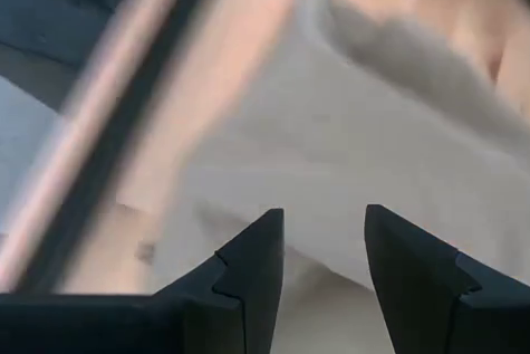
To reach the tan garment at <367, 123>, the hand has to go right.
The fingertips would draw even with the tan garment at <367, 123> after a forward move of 0.119 m.
